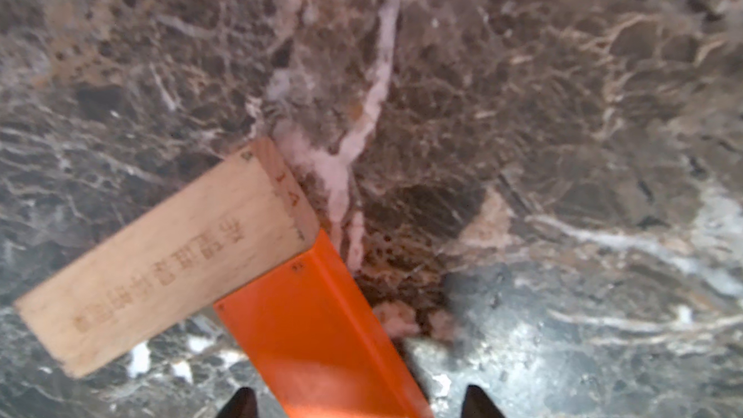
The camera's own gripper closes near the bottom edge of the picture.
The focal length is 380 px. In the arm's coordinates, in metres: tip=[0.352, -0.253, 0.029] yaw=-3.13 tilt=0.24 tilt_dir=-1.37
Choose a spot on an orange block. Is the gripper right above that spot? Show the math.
Orange block: pixel (299, 318)
Where the gripper would land: (355, 405)
Offset right in the picture ≈ -0.013 m
Offset up in the picture ≈ 0.024 m
Picture right, in the arm's axes = (cos(yaw), sin(yaw)) = (cos(-3.13), sin(-3.13)) = (-1.000, -0.012)
Picture up, in the arm's axes = (-sin(yaw), cos(yaw)) = (0.012, -1.000)
Move = offset right × picture right + offset up × picture up = -0.013 × (-1.000, -0.012) + 0.024 × (0.012, -1.000) = (0.013, -0.024) m
Target = tip + move = (0.352, -0.253) + (0.013, -0.024) = (0.365, -0.277) m
Length of the move = √(0.013² + (-0.024)²) = 0.027 m
Lined up (within 0.02 m)? 0.027 ≥ 0.02, so no
